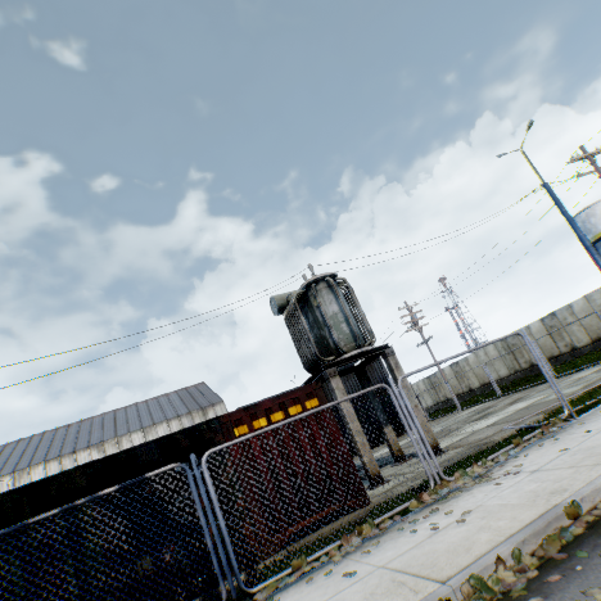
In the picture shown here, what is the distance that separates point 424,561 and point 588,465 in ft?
8.83

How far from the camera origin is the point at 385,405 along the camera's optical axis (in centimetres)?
2860

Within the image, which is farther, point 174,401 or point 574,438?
point 174,401

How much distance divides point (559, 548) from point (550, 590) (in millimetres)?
761

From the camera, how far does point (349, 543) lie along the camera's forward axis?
6.12m

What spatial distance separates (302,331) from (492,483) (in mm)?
7902

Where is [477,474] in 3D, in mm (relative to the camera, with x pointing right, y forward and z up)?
(3162, 7131, -3142)

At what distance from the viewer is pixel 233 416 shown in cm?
909

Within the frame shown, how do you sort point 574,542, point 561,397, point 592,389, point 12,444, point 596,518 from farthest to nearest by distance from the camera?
point 12,444
point 592,389
point 561,397
point 596,518
point 574,542

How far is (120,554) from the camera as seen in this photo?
745 cm

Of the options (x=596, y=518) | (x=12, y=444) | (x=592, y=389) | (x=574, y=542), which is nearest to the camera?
(x=574, y=542)

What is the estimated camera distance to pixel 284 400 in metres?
9.58

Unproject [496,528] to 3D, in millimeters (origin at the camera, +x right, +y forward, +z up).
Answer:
(2242, 4530, -2626)

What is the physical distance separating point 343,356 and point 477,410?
13.4 meters

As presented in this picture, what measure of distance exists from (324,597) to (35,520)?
12.6ft

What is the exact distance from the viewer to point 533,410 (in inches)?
499

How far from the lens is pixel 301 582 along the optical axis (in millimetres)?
5629

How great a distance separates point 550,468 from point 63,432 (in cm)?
6115

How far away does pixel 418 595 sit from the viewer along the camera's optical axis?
3.75 metres

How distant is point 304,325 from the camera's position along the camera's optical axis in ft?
43.2

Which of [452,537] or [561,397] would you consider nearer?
[452,537]

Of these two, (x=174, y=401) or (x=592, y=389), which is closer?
(x=592, y=389)

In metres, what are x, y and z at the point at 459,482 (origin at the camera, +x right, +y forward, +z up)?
(2.80, 7.04, -3.24)
